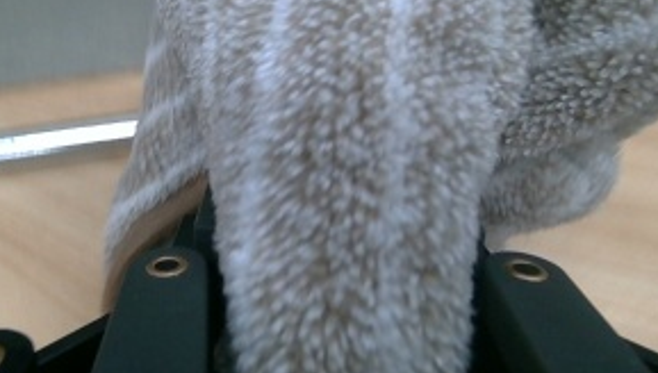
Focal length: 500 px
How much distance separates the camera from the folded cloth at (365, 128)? 0.066 m
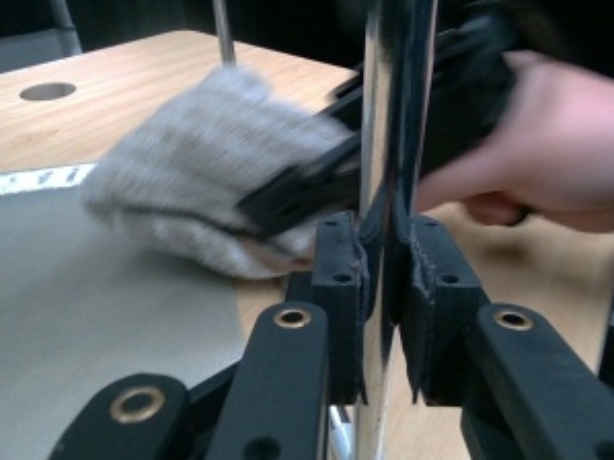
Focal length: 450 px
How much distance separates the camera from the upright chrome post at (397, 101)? 0.077 m
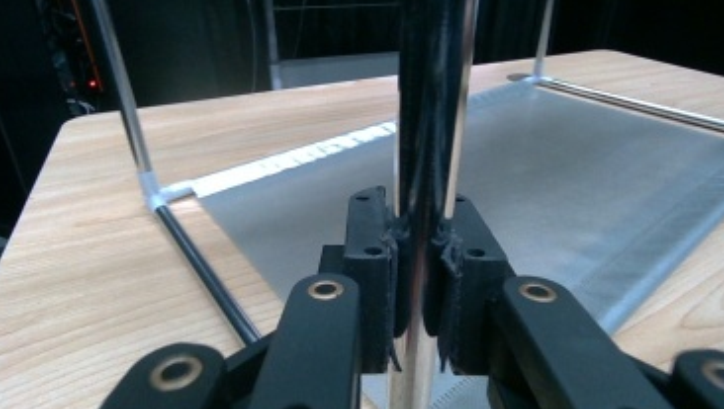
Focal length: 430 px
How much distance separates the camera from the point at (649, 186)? 0.328 m
